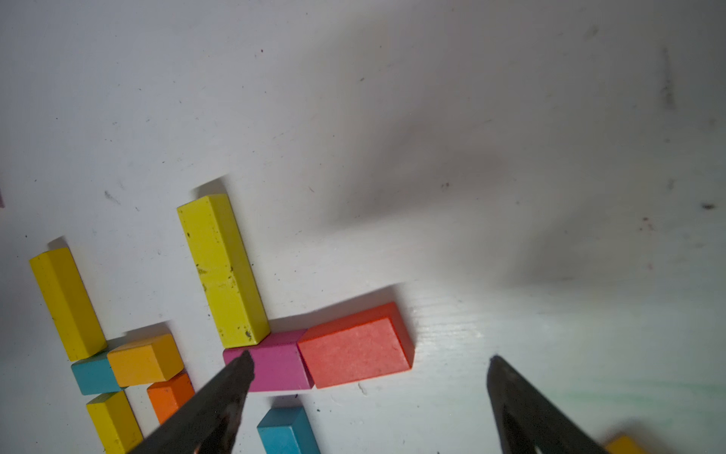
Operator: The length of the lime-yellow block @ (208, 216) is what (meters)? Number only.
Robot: 0.09
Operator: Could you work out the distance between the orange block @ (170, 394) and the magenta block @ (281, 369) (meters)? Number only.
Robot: 0.11
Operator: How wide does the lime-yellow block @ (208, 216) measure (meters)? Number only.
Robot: 0.03
